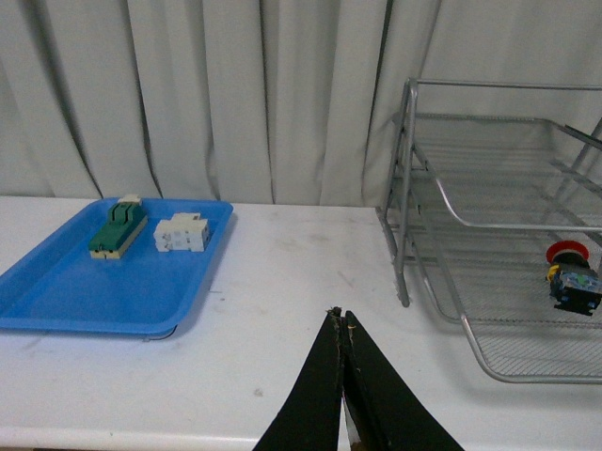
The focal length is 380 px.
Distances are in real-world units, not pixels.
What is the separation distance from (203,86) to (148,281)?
1.060ft

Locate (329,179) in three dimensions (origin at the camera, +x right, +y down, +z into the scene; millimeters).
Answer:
(54, -95, 698)

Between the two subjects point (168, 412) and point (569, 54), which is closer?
point (168, 412)

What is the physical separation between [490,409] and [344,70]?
1.609ft

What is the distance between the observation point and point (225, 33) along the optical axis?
1.839 ft

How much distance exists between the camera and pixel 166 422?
35.2 centimetres

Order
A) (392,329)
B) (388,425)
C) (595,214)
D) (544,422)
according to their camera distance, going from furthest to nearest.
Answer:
1. (595,214)
2. (392,329)
3. (544,422)
4. (388,425)

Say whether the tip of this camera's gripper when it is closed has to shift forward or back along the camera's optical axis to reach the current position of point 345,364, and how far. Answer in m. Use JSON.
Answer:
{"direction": "back", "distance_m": 0.023}

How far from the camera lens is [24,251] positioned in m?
0.59

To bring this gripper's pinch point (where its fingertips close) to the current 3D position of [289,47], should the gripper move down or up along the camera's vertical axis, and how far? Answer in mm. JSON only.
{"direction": "up", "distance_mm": 300}

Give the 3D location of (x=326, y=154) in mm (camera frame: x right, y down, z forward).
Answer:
(46, -136, 667)

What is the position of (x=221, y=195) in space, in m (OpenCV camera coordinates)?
(-0.153, -0.069, 0.727)

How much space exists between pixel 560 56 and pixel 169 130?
0.64m

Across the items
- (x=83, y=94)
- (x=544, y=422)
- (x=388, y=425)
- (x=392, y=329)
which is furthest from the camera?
(x=83, y=94)

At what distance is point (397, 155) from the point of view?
2.047ft

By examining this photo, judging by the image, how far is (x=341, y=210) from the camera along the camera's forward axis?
2.392 ft

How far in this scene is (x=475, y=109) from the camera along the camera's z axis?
0.62 meters

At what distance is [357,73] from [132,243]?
0.45m

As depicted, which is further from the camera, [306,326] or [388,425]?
[306,326]

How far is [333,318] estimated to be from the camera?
0.10 m

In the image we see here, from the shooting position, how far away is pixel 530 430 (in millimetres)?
351

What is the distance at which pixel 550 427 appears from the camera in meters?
0.35

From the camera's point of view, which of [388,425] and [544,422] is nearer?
[388,425]

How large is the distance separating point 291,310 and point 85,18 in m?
0.54

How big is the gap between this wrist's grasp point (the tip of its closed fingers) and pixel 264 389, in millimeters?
320

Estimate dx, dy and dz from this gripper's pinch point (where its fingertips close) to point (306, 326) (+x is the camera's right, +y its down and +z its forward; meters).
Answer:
(-0.002, 0.097, 0.363)
